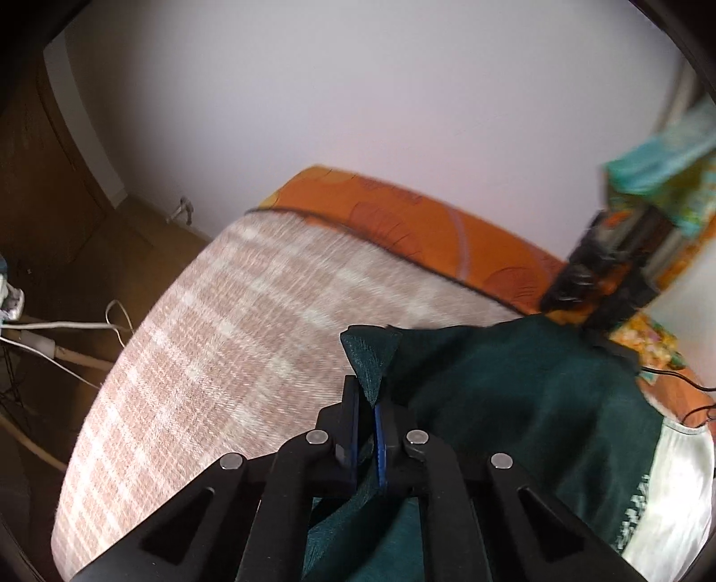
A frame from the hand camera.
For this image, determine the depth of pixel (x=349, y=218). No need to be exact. It's about 21 cm away.
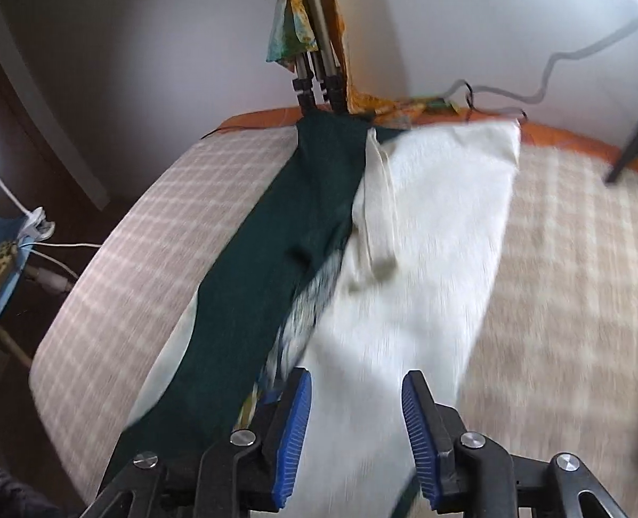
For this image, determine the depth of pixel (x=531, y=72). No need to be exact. It's about 30 cm away.
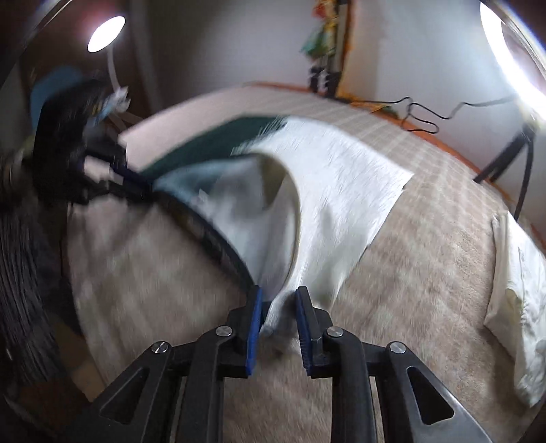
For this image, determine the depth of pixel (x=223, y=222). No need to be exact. It's about 16 cm away.
